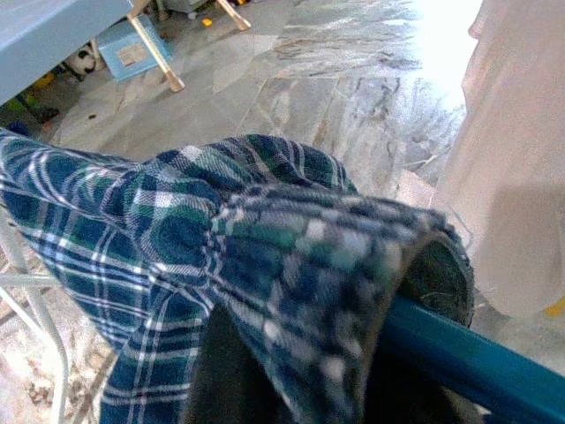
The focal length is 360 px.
The point at (230, 163) has a depth from the camera of 0.08 m.
In camera coordinates, the point at (301, 127) has a depth of 1.25 m.
The point at (301, 127) and the point at (43, 165) are 1.16 m apart.
